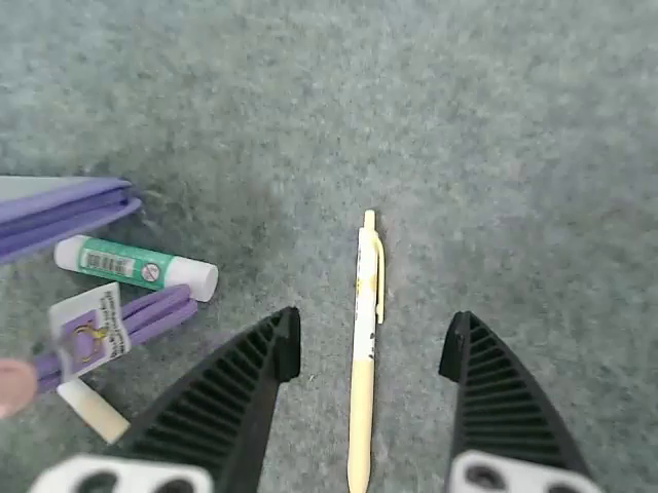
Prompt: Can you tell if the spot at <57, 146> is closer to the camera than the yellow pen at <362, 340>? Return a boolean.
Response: false

